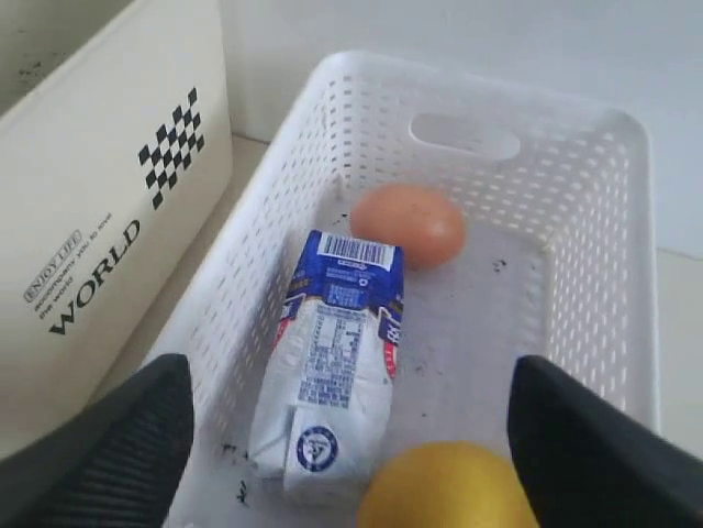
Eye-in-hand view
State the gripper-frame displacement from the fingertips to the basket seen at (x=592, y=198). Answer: Travel 0.114 meters right, 0.004 meters up and 0.144 meters forward.
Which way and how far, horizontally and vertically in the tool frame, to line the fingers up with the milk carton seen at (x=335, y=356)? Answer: To center the milk carton seen at (x=335, y=356) on the tool axis, the gripper moves 0.006 meters left and 0.037 meters down.
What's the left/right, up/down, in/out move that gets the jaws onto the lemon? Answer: Move the gripper 0.031 meters right, 0.062 meters down and 0.035 meters forward.
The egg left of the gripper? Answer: no
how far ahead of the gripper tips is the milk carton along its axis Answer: It's 0.074 meters.
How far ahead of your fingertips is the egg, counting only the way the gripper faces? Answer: Around 0.153 meters forward.
